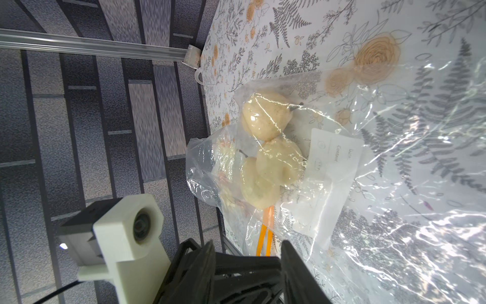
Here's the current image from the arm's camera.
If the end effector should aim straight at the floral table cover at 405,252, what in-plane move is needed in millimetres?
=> 153 to the right, 65 down
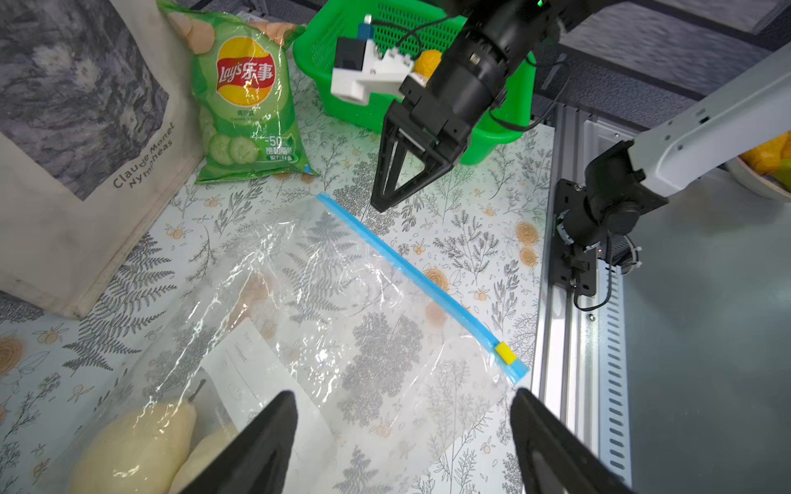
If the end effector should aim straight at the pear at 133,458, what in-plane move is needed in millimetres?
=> 217 to the left, 158 down
